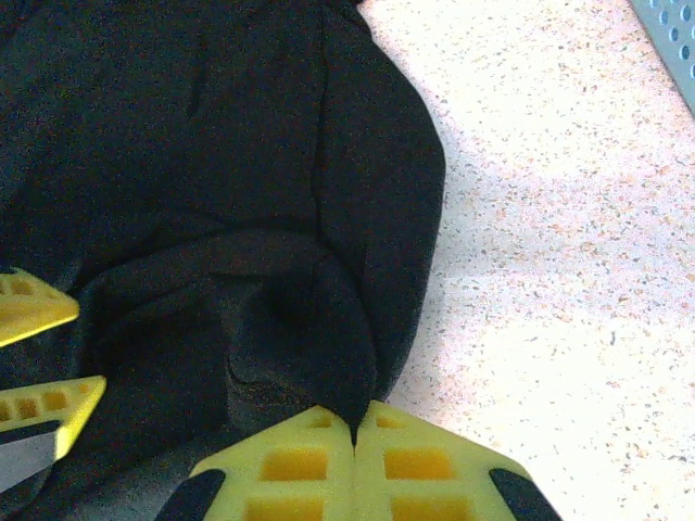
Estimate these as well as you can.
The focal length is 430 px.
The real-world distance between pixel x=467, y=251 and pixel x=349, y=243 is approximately 8 centimeters.
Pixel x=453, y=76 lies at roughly 31 centimeters from the camera.
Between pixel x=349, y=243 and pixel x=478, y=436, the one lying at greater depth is pixel x=349, y=243.
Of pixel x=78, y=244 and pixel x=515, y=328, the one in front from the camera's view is pixel x=515, y=328.
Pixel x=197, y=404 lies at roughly 27 centimeters from the camera.
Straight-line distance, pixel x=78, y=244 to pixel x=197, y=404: 15 centimeters.
